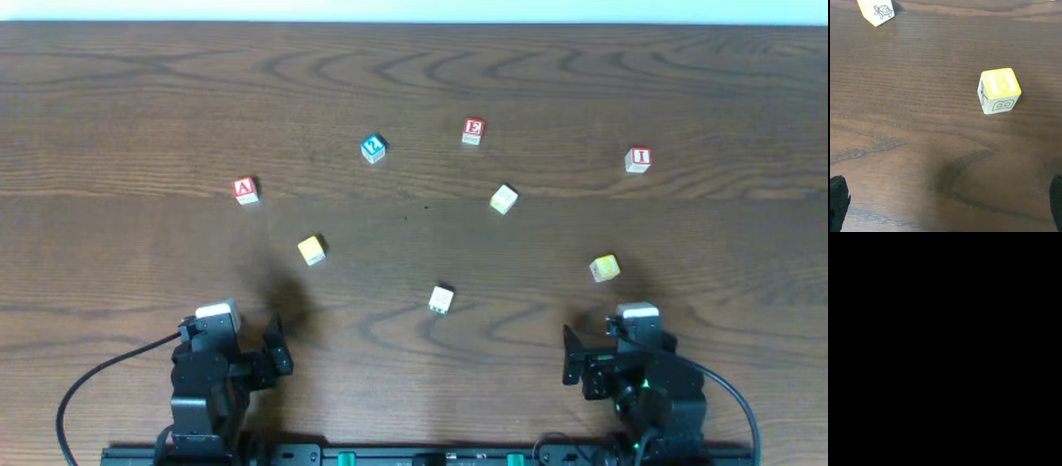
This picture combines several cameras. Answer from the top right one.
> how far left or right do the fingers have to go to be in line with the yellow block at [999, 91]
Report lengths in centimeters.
Approximately 4.7 cm to the right.
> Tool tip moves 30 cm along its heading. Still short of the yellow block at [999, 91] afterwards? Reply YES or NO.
NO
